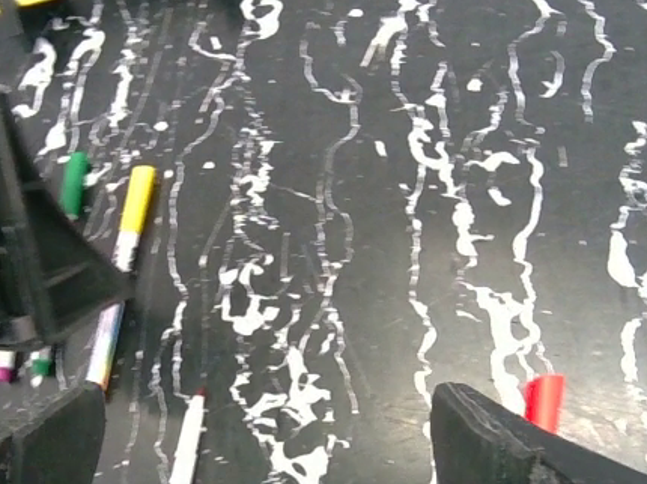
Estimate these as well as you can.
1. If the picture stays fixed, which way must the frame move to put the red cap seen at 543,393 in the centre, left or right? Return JSON.
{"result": "right"}
2. To slide the red cap seen at 543,393 away from the centre of the photo, which side of it should I push, right or left? Return JSON.
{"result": "left"}
